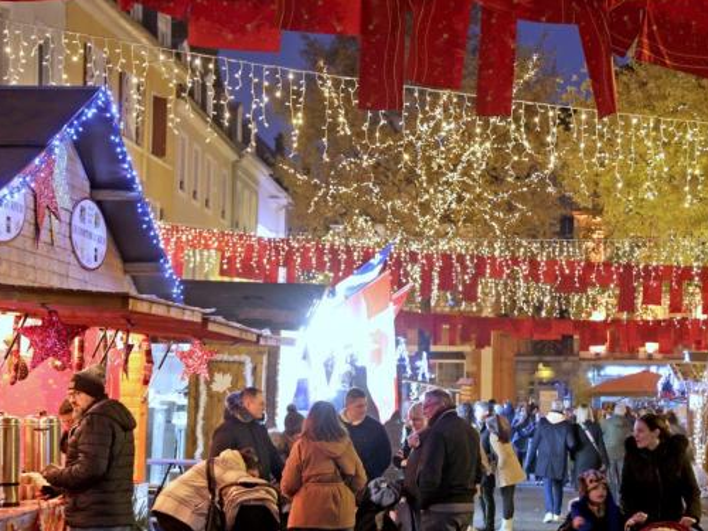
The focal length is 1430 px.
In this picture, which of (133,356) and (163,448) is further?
(163,448)

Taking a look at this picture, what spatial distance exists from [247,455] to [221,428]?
1313mm

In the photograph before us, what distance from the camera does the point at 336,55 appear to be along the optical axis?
46939 mm

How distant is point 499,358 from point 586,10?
5777 cm

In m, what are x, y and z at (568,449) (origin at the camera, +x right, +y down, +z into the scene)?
(3.17, 2.72, 21.07)

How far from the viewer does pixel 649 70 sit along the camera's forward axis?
3218 cm

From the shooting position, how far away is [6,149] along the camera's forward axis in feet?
31.8

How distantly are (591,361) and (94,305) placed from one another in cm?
6398

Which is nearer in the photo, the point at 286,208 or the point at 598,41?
the point at 598,41

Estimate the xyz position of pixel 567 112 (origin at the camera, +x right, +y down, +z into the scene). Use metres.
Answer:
(6.19, -4.44, 41.52)

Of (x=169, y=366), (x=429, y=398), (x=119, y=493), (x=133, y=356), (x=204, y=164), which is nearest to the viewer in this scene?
(x=119, y=493)

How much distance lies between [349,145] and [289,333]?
1816cm

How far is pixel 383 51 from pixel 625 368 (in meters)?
62.7

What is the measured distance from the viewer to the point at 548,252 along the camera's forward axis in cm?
4378

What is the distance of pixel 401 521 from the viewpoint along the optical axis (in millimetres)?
12270

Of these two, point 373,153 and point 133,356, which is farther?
point 373,153

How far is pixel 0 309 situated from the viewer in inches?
407

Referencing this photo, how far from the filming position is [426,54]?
1211 centimetres

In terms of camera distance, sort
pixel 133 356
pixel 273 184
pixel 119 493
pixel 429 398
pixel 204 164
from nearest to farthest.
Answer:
1. pixel 119 493
2. pixel 429 398
3. pixel 133 356
4. pixel 204 164
5. pixel 273 184

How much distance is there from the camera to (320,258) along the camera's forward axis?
3269 cm

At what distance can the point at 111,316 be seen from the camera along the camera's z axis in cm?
1133

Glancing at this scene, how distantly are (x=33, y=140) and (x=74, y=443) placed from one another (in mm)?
2097

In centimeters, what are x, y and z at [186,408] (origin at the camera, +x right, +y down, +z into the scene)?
(-253, 215, 2145)
